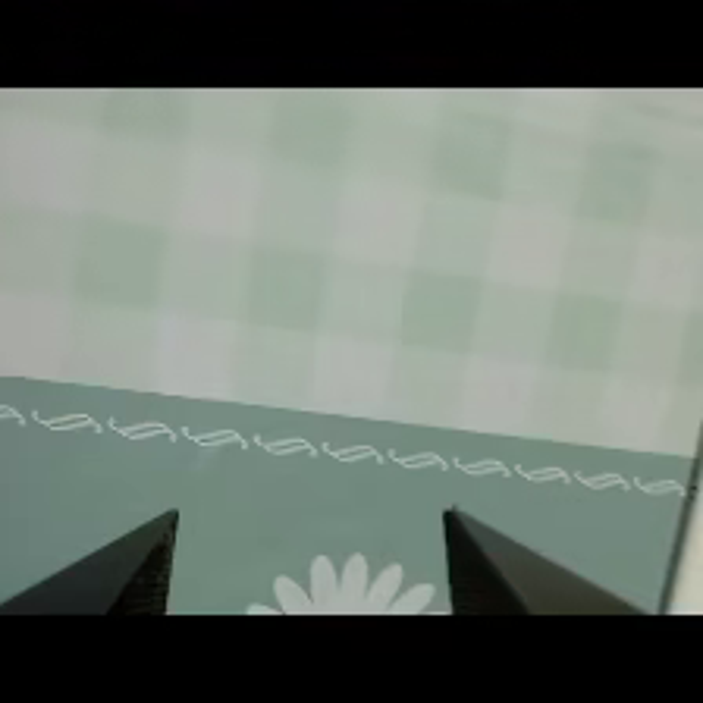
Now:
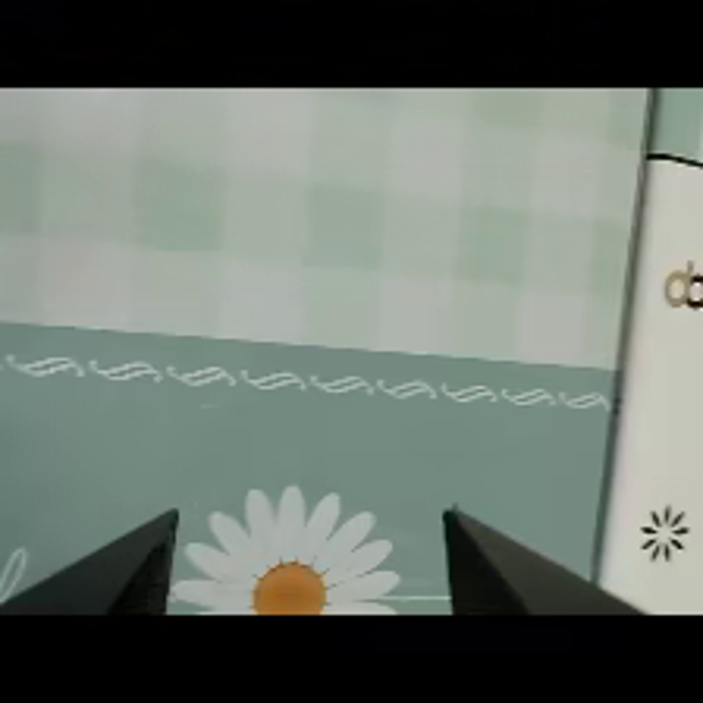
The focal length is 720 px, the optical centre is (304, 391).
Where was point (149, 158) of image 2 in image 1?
[250, 241]
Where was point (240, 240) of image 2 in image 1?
[329, 318]
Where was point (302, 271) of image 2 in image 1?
[386, 350]
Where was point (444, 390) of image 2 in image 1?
[518, 470]
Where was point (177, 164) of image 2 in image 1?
[275, 247]
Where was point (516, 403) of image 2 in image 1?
[588, 485]
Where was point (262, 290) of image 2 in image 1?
[347, 366]
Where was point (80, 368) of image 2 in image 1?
[173, 434]
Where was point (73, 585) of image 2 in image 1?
on the gripper
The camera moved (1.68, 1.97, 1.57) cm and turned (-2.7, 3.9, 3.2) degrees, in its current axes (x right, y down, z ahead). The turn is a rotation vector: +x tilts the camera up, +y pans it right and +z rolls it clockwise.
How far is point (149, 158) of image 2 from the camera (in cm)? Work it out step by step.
Same point in image 1: (250, 241)
Lens distortion: small
Without the rotation = (250, 241) rotated by (2.7, -3.9, -3.2) degrees = (190, 209)
Shift in y = 209 - 158 = 51 px
Pixels from centre = 209 - 391 = -182 px
Depth = (focal length * move down - pixels from centre * move ahead) / shift = (720 * 1.97 - (-182) * 1.57) / 51 = (1418.4 - (-285.74)) / 51 = 1704.14 / 51 = 33.4 cm
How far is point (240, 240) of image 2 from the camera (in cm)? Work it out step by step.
Same point in image 1: (329, 318)
Lens distortion: small
Without the rotation = (329, 318) rotated by (2.7, -3.9, -3.2) degrees = (275, 284)
Shift in y = 284 - 240 = 44 px
Pixels from centre = 284 - 391 = -107 px
Depth = (focal length * move down - pixels from centre * move ahead) / shift = (720 * 1.97 - (-107) * 1.57) / 44 = (1418.4 - (-167.99)) / 44 = 1586.39 / 44 = 36.1 cm
